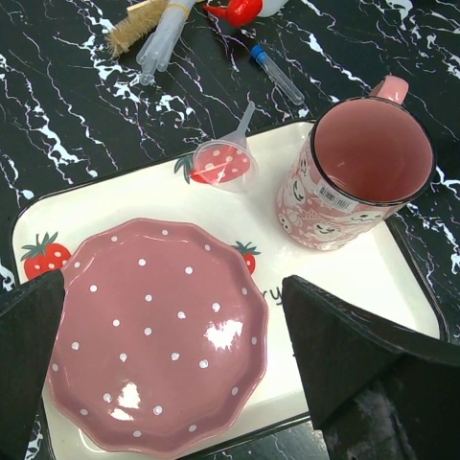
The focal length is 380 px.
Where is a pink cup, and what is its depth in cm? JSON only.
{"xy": [366, 162], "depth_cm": 30.6}
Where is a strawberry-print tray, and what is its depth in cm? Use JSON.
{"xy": [368, 273], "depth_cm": 34.5}
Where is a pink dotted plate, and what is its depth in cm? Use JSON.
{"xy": [157, 361], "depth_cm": 31.9}
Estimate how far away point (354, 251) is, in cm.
35.2
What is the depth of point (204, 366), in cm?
31.6
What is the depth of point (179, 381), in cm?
31.3
